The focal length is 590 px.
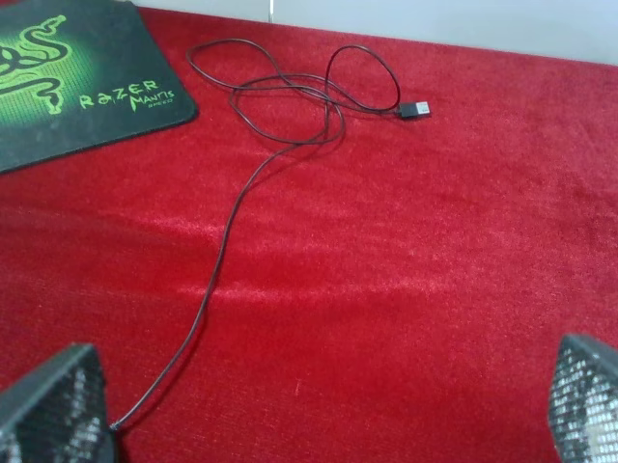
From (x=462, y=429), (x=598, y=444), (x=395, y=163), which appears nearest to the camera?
(x=598, y=444)

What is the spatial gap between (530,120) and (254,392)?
382mm

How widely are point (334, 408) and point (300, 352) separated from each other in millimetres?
44

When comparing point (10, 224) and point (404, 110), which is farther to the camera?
point (404, 110)

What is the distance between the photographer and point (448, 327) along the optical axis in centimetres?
42.2

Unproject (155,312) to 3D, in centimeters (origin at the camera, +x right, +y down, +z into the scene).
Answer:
(-10.9, 5.6, 41.3)

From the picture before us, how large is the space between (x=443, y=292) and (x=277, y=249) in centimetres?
13.0

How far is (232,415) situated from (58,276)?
16.5 centimetres

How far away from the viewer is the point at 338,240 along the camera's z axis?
0.465 metres

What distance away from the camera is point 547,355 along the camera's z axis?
413mm

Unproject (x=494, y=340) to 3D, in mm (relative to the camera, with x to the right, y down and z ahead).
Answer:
(130, 77, 417)

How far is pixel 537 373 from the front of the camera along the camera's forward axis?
1.323 ft

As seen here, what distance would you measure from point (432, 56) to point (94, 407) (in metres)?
0.588

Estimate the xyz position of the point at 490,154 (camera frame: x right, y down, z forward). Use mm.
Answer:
(164, -71, 541)

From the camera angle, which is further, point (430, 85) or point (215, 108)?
point (430, 85)

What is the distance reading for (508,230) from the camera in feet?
1.587

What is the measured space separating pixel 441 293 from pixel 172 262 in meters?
0.202

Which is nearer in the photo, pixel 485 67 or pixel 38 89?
pixel 38 89

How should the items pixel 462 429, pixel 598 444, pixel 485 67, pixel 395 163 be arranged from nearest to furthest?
pixel 598 444 < pixel 462 429 < pixel 395 163 < pixel 485 67

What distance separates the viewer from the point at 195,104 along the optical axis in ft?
1.818

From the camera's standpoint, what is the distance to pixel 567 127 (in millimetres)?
574

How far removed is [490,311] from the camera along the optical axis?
1.421 ft

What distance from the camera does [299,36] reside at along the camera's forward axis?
63.8 cm
